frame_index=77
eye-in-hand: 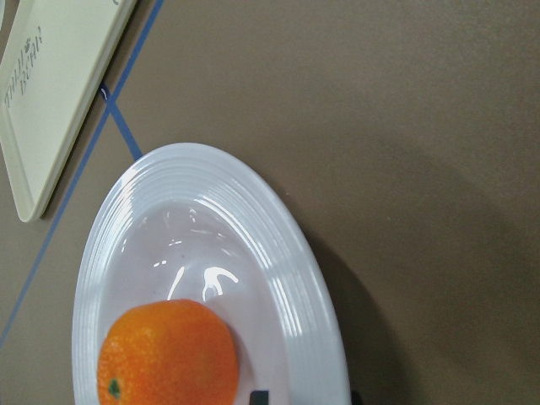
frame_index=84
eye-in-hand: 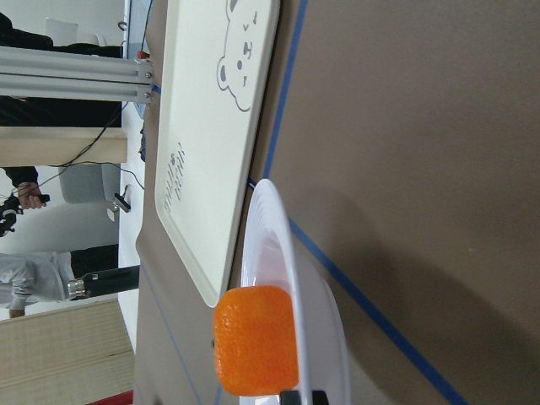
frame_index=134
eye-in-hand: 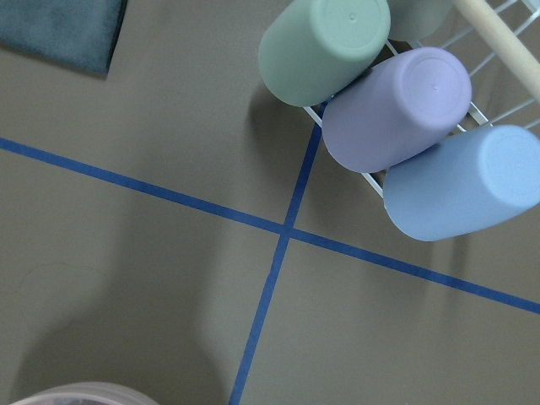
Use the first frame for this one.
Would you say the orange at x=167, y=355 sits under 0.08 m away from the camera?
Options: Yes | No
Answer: No
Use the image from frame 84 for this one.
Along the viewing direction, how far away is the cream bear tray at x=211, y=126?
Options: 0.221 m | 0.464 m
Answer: 0.464 m
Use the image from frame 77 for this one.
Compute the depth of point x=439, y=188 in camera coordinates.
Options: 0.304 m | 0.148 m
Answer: 0.148 m
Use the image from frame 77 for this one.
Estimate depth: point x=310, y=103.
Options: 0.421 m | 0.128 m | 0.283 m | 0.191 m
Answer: 0.191 m
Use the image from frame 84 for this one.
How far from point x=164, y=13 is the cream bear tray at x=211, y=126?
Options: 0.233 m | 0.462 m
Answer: 0.233 m
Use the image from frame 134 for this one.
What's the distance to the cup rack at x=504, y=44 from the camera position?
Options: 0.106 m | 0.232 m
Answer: 0.232 m
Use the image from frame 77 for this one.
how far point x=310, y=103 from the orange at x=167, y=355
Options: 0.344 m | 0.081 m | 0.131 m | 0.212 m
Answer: 0.131 m
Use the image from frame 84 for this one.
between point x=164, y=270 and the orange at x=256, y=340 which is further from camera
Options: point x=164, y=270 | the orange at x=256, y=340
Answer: point x=164, y=270
